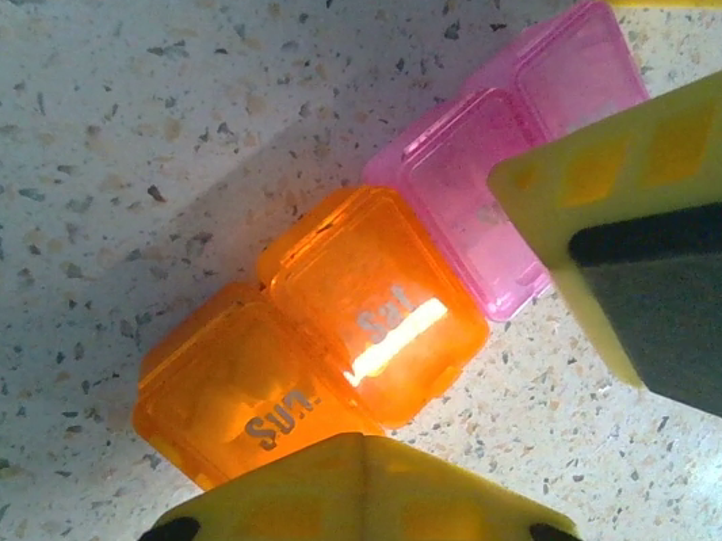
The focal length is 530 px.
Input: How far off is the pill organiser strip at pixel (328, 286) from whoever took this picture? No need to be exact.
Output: 9 centimetres
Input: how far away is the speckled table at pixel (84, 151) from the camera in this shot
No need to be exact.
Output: 9 centimetres
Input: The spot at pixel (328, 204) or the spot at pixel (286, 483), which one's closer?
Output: The spot at pixel (286, 483)
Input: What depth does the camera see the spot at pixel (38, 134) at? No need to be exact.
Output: 9 centimetres
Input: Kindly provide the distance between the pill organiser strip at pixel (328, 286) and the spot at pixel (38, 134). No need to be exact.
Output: 6 centimetres
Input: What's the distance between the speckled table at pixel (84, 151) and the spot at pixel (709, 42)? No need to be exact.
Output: 16 centimetres
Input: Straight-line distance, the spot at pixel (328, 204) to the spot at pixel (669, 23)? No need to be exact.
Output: 11 centimetres
